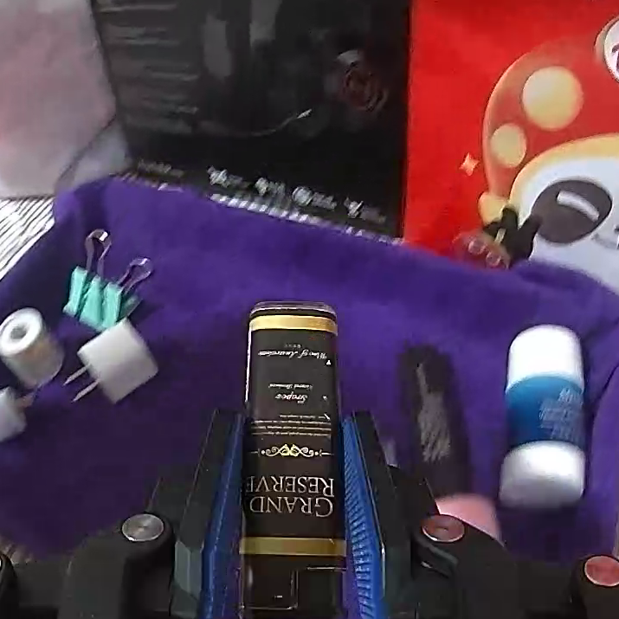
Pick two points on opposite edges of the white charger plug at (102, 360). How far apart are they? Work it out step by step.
Physical span ≈ 3.2 cm
Edge pixels: (89, 341), (126, 395)
Span in the image = √((126 − 89)² + (395 − 341)²) = 65 px
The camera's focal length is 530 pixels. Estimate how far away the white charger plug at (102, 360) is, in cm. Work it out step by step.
Distance from the camera = focal length × physical span / span in the image = 530 × 3.2 / 65 = 26.1 cm
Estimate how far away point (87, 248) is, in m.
0.314
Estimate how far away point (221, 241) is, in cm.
30.6
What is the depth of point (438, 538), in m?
0.074
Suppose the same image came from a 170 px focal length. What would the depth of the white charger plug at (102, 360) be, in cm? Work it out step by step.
Distance from the camera = focal length × physical span / span in the image = 170 × 3.2 / 65 = 8.4 cm
